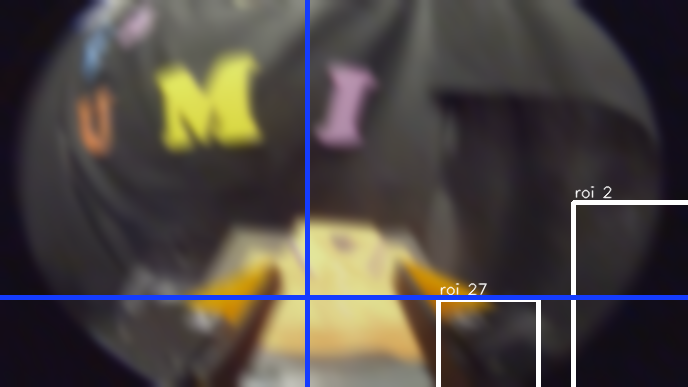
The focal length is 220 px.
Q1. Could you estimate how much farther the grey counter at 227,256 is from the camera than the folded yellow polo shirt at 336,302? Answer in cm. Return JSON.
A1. {"estimate_cm": 9.9}

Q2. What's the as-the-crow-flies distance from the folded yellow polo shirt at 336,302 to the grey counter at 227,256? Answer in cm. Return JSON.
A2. {"estimate_cm": 23.2}

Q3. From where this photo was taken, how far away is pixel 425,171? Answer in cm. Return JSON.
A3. {"estimate_cm": 69.1}

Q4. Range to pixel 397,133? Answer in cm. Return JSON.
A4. {"estimate_cm": 66.3}

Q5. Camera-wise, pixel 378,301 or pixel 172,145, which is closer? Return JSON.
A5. {"estimate": "pixel 378,301"}

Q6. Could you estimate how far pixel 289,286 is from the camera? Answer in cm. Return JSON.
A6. {"estimate_cm": 28.4}

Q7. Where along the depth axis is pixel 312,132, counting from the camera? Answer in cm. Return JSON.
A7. {"estimate_cm": 65.0}

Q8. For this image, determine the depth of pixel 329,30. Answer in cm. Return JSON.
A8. {"estimate_cm": 48.7}

